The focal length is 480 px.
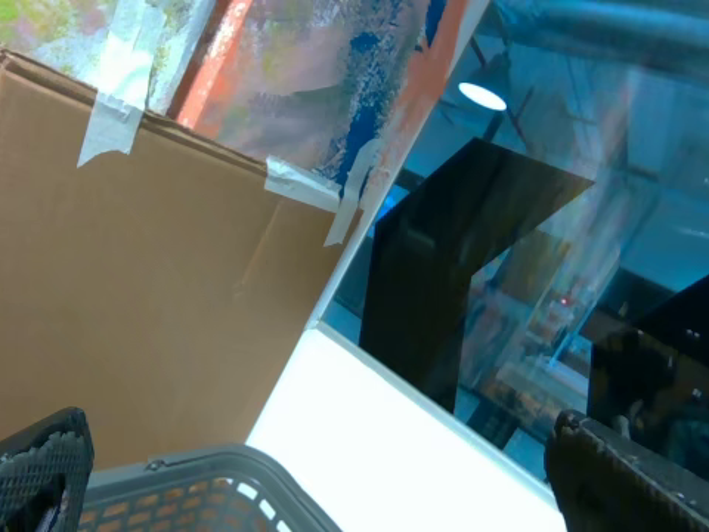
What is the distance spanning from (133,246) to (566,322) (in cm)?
61.0

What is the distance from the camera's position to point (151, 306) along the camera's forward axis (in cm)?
59.0

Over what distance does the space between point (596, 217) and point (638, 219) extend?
0.05 meters

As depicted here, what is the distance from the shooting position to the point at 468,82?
0.85 meters

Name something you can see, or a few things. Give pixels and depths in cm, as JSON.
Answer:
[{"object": "brown cardboard box", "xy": [62, 266], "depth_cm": 47.3}]

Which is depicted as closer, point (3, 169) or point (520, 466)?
point (3, 169)

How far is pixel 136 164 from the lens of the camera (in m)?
0.48

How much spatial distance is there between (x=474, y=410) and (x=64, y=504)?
2.506 ft

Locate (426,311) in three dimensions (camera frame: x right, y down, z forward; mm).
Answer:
(122, 78, 844)

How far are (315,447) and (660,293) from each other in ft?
2.01

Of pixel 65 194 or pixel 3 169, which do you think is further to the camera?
pixel 65 194

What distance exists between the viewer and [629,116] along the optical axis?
2.371 ft

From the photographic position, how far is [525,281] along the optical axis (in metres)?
0.77

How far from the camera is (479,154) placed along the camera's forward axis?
83.1 centimetres

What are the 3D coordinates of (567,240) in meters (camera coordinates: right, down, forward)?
(0.319, -0.039, 0.747)

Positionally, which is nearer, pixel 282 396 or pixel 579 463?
pixel 579 463

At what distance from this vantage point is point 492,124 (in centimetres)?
82.5

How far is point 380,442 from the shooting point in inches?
33.16
